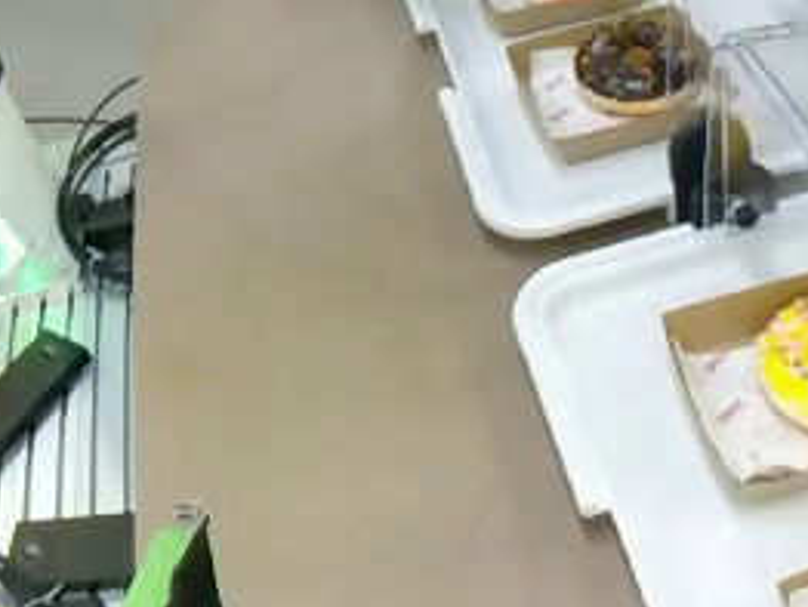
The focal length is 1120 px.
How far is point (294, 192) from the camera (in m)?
0.830
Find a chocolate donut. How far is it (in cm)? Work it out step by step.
Pixel: (636, 66)
Endpoints: (577, 81), (690, 48)
Apparent size = sqrt((690 - 577)^2 + (81 - 48)^2) = 118 px
Actual size: about 8.9 cm
Distance from the camera = focal length * actual size / apparent size = 1120 * 8.9 / 118 = 84.5 cm
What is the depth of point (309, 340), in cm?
71.9
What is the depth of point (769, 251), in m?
0.690
